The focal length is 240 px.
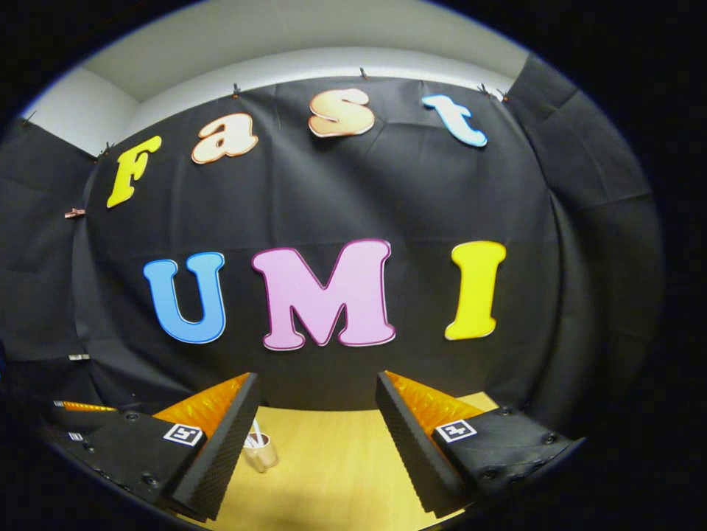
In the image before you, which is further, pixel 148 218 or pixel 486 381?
pixel 486 381

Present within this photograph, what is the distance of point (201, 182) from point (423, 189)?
0.633 metres

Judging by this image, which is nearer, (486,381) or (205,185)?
(205,185)

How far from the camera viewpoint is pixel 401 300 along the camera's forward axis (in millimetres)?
588

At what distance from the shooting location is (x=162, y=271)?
531 millimetres

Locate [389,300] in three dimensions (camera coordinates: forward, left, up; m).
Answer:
(0.587, -0.094, -0.099)

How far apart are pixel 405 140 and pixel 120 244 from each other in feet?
3.271

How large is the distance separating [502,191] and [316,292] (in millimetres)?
668

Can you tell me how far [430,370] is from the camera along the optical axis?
1.981 feet

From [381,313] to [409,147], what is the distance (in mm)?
525

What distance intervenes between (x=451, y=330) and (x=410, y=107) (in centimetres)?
78.1

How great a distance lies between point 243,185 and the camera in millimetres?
563

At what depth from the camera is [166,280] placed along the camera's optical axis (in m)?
0.535

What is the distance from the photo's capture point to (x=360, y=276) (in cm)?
58.0

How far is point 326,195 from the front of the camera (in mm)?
579

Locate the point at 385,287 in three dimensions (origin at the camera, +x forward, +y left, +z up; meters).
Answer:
(0.586, -0.081, -0.061)

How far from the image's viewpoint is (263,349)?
0.582m

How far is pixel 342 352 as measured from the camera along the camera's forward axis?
589 millimetres

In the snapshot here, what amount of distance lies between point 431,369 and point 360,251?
43.7 cm

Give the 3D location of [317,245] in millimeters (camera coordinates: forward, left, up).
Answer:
(575, 87, 55)
